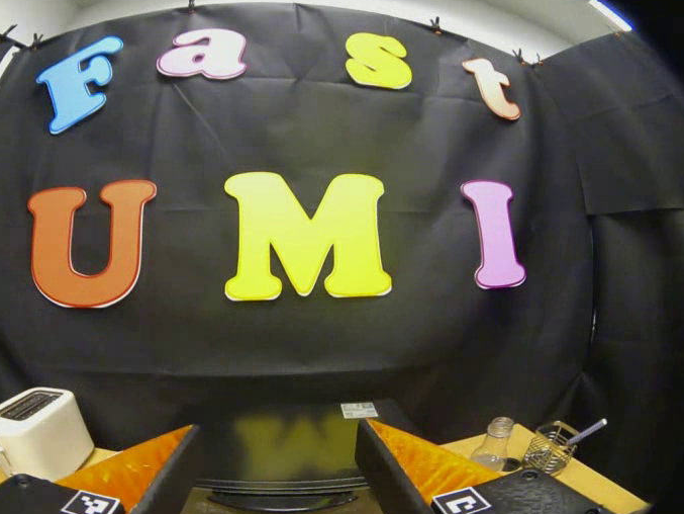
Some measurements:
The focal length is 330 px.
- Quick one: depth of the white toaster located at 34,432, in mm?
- 224 mm.
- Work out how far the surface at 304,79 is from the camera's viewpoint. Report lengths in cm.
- Maybe 63.5 cm.
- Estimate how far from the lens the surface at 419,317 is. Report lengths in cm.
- Roughly 62.7 cm.
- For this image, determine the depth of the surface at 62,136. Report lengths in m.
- 0.470 m.
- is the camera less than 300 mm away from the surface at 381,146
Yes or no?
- No
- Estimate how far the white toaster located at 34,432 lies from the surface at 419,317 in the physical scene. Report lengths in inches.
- That's roughly 28.2 in.
